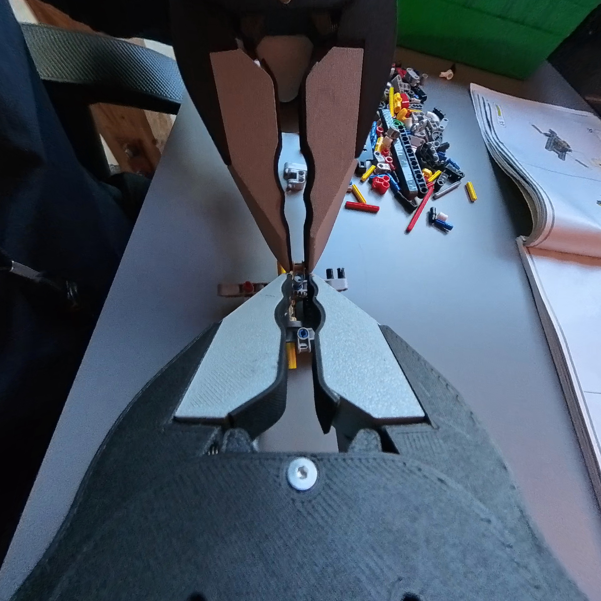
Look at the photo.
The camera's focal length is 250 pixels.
Is point <359, 152> less than 6 centimetres away from where the picture was taken? Yes or no?

no

Is the lone grey connector at <294, 175> less than 9.3 centimetres away from where the picture was taken? Yes or no?

no

Is the open instruction booklet at <569, 182> less than 10 centimetres away from where the picture was taken? Yes or no?

no

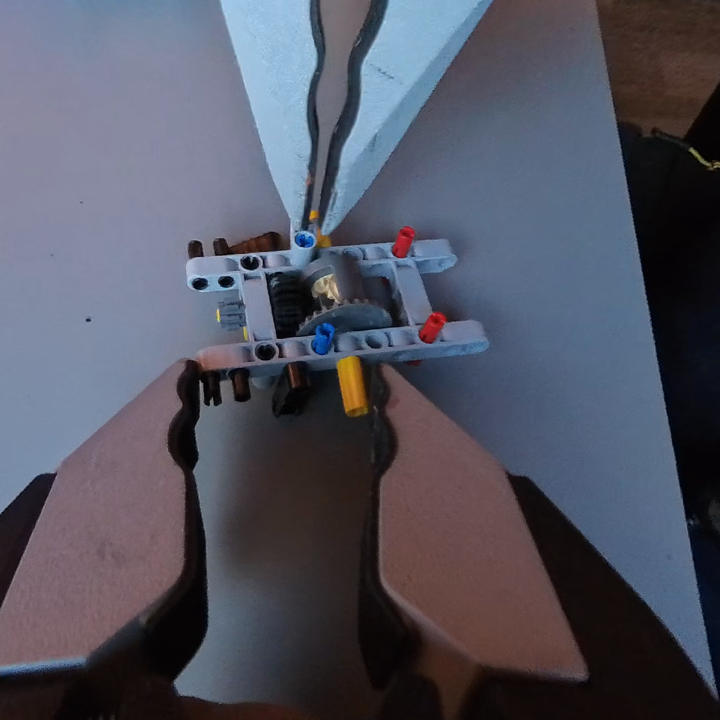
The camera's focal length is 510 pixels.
Is point <336, 460> less than 30 centimetres away from where the picture was taken? Yes or no?

yes

Is the yellow axle at <353, 385> less than 19 centimetres away from where the picture was taken? Yes or no?

yes

Is point <360, 348> less than 30 centimetres away from where the picture was taken? Yes or no?

yes

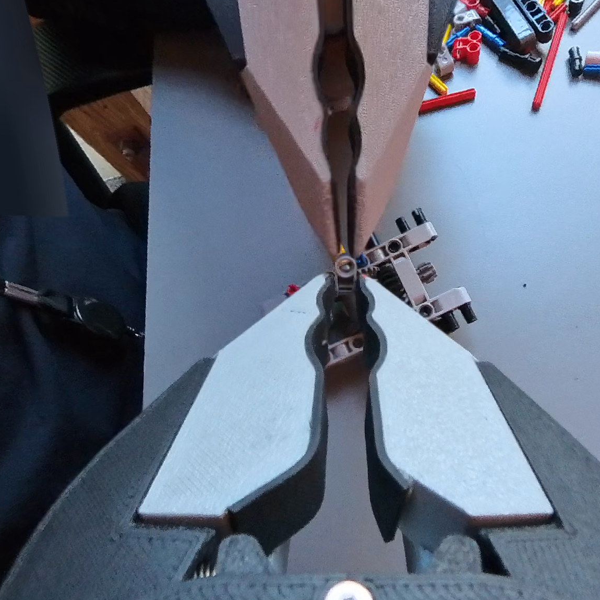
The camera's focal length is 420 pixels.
Is point <333, 396> less than 40 centimetres away from where the picture was taken? Yes or no?

yes

Is point <340, 511> less than 37 centimetres away from where the picture was taken? Yes or no?

yes

Is point <115, 484> less than 4.7 centimetres away from where the picture was taken? Yes or no?

no

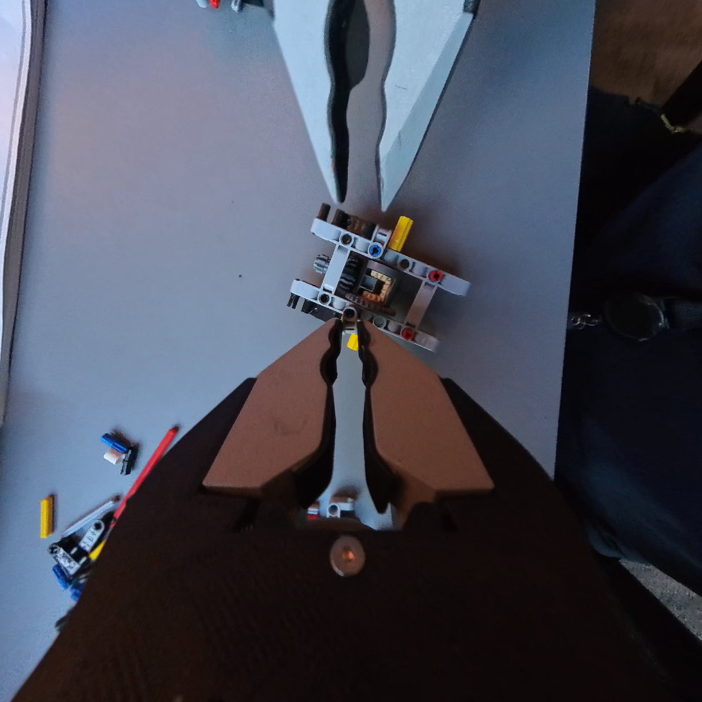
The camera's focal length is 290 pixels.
Is the grey table at <152, 227> less than 9 centimetres away from where the picture was taken? Yes or no?

no

Is the yellow axle at <400, 234> less than 30 centimetres away from where the picture was taken? Yes or no?

yes

Is point <690, 114> less than 20 centimetres away from where the picture was taken? Yes or no?

no

